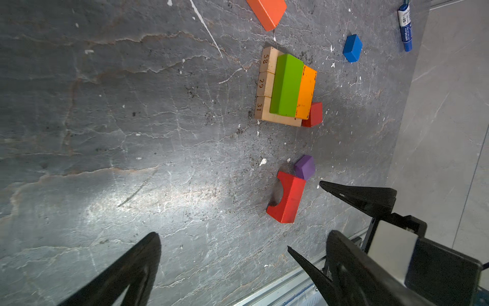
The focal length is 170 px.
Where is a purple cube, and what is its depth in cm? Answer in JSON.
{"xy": [304, 167], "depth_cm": 26.3}
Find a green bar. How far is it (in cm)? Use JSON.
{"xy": [287, 85], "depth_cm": 18.9}
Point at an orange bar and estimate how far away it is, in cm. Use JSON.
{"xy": [307, 92], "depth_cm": 21.2}
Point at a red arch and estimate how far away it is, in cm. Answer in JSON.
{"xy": [287, 197], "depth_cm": 22.8}
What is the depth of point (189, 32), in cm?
14.9
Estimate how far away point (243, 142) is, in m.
0.204
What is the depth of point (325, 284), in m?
0.174
